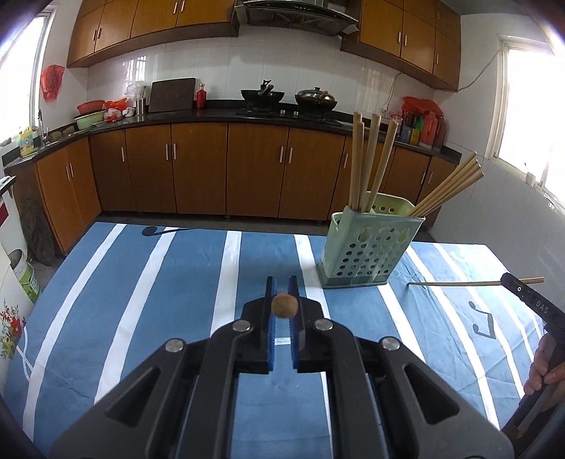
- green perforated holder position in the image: (369, 246)
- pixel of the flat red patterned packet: Not found.
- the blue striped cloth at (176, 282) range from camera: 12.0 inches.
